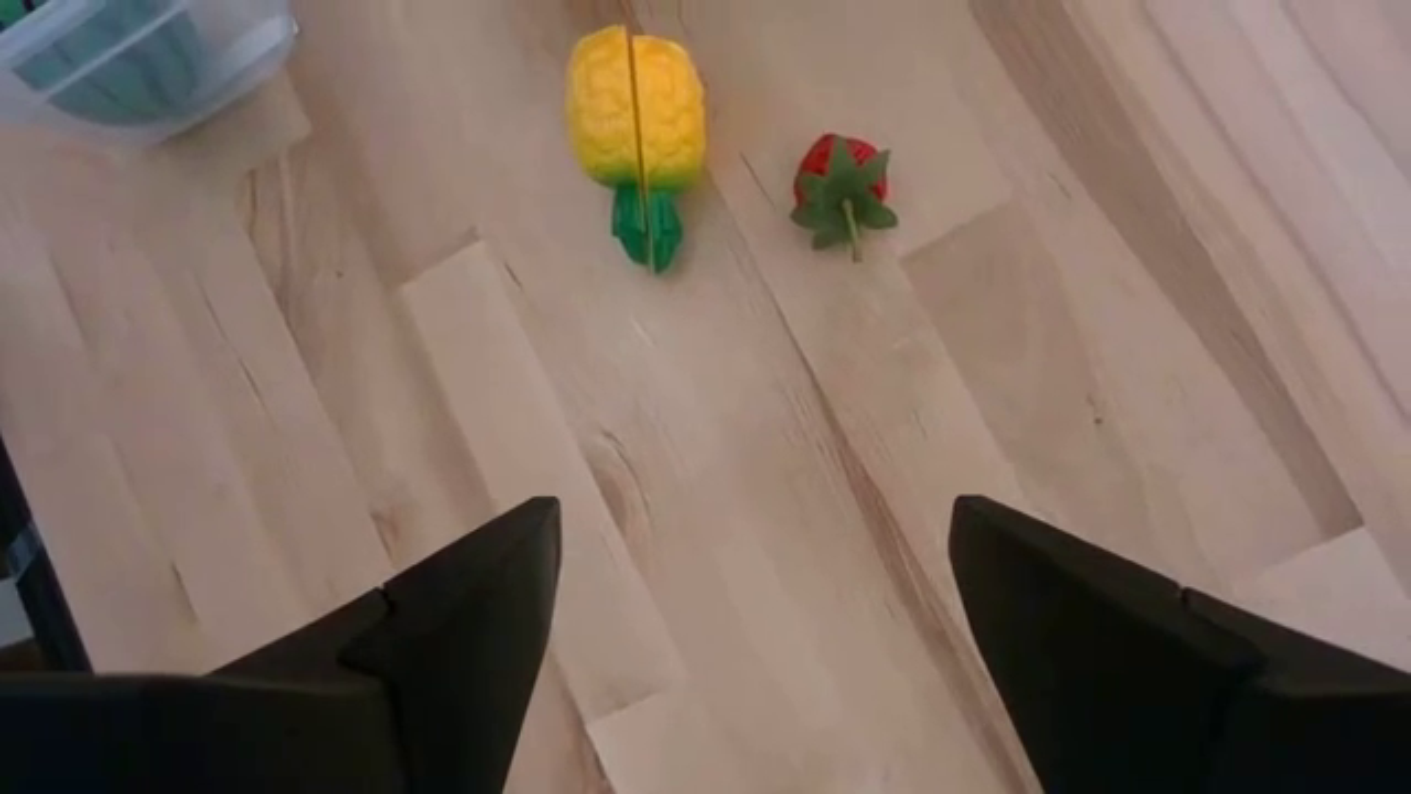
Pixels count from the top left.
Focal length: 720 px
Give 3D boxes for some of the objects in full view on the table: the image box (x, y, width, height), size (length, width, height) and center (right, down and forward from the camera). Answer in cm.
1. yellow toy pineapple: [567, 26, 139, 247]; [7.3, 4.4, 4.7]; [-2.2, -8.3, 25.5] cm
2. red toy strawberry: [791, 132, 106, 128]; [3.6, 3.3, 3.4]; [4.9, -6.8, 25.1] cm

